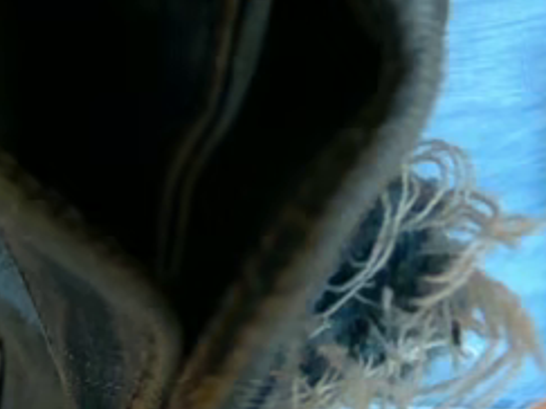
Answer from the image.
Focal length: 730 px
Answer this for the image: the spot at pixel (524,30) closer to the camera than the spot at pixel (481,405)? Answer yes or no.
yes
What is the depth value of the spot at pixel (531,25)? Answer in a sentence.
It's about 21.6 centimeters away.
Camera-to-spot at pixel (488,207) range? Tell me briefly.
23.4 centimeters from the camera.
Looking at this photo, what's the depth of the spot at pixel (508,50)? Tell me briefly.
Looks like 21.5 centimeters.
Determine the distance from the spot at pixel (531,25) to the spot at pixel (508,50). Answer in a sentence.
It's about 0.9 centimeters.
